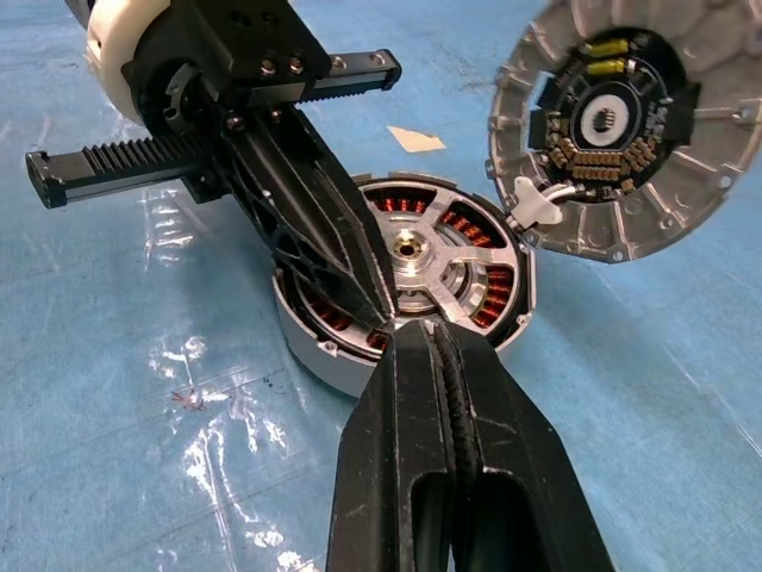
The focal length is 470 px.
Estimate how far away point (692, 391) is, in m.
0.181
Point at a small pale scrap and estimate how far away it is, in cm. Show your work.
Location: (417, 140)
Edges: (394, 137), (443, 149)
Size in pixels = √((443 - 394)² + (149 - 137)²) = 50 px
Physical size ≈ 3.0 cm
Depth = focal length × physical size / size in pixels = 470 × 3.0 / 50 = 28.2 cm
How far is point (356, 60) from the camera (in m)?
0.158
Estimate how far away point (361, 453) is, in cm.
6.4
